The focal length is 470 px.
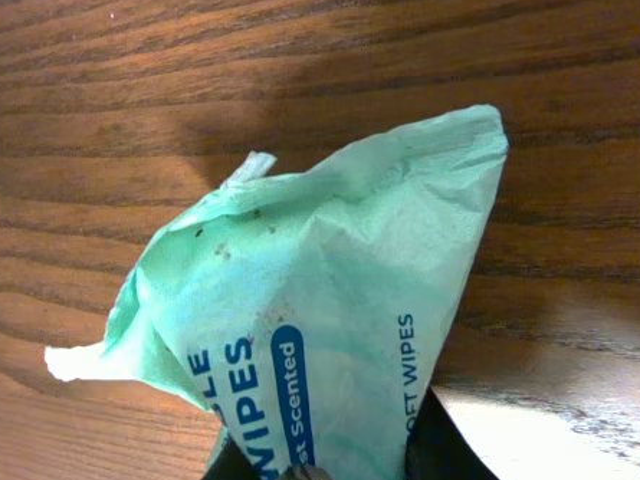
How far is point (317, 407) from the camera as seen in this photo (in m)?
0.07

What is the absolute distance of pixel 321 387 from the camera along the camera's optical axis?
0.07 m

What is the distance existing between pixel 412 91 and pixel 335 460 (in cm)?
6.3

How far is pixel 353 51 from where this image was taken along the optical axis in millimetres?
87

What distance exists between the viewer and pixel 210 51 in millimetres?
99

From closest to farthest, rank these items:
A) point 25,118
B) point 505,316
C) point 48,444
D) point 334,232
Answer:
point 334,232, point 505,316, point 25,118, point 48,444

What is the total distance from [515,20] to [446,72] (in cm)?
1.3

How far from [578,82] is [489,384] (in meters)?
0.06

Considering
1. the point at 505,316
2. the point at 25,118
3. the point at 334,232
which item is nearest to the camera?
the point at 334,232

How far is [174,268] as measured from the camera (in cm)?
6.8

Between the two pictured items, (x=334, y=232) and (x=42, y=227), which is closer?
(x=334, y=232)

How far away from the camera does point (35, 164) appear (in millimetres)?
132

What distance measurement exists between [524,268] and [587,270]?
0.034ft

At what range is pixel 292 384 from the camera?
0.06 meters

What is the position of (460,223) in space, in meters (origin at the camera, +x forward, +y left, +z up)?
(0.066, -0.020, 0.002)

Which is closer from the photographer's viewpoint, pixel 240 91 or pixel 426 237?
pixel 426 237

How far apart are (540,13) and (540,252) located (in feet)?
0.13

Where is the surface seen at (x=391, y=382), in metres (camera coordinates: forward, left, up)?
(0.067, -0.010, -0.021)

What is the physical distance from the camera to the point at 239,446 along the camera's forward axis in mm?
64

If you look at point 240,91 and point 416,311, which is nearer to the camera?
point 416,311

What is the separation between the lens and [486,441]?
9.7 centimetres

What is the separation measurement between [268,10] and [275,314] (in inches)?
2.46

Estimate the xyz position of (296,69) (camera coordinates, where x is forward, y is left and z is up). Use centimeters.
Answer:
(9.2, 0.4, 3.4)
